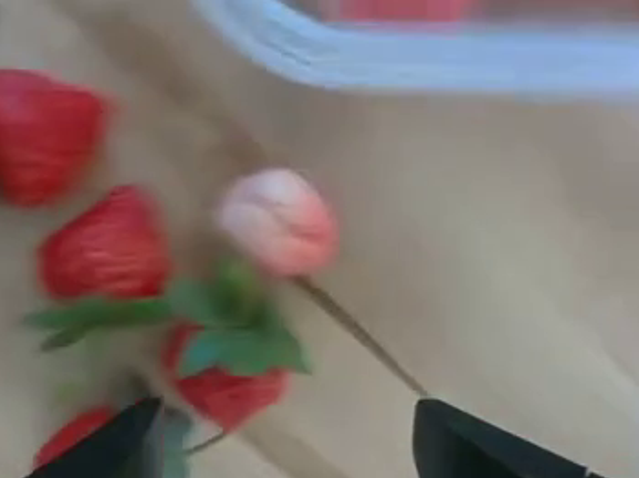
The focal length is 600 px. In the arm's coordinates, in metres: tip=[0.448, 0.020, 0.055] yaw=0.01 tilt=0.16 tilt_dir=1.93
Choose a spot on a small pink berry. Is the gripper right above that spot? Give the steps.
Small pink berry: at (280, 219)
Where the gripper would land: (299, 351)
Error right in the picture ≈ -0.006 m
Error up in the picture ≈ 0.036 m
Picture right, in the arm's axes = (cos(yaw), sin(yaw)) = (cos(0.01), sin(0.01)) = (1.000, 0.010)
Picture up, in the arm's axes = (-sin(yaw), cos(yaw)) = (-0.010, 1.000)
Move = error right · picture right + error up · picture up = -0.006 · (1.000, 0.010) + 0.036 · (-0.010, 1.000) = (-0.006, 0.036) m
Goal = tip + move = (0.448, 0.020) + (-0.006, 0.036) = (0.442, 0.056) m
Length of the move = √((-0.006)² + 0.036²) = 0.036 m
Lined up (within 0.02 m)? 0.036 ≥ 0.02, so no
